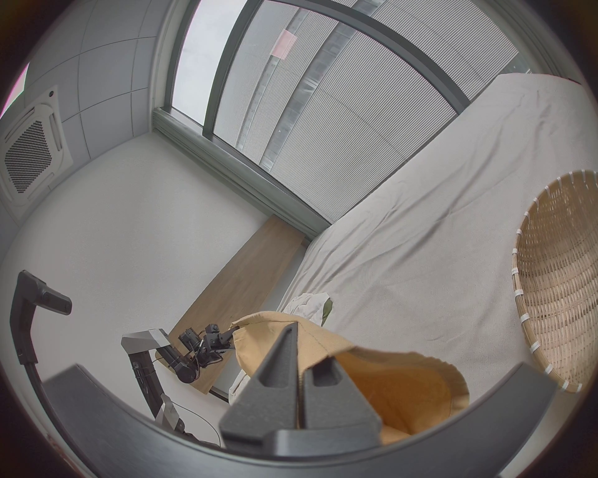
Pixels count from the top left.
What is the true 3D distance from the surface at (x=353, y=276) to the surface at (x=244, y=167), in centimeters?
That's roughly 131 cm.
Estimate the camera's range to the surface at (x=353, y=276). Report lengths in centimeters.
It's roughly 58 cm from the lens.
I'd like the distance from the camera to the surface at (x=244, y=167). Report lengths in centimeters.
Maybe 135 cm.
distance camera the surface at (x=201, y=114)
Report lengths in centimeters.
Depth: 131 cm.
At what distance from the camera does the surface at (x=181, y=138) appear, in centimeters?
131 cm.
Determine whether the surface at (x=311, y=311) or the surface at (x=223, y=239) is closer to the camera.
The surface at (x=311, y=311) is nearer the lens.
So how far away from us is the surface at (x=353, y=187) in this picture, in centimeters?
Looks like 120 cm.
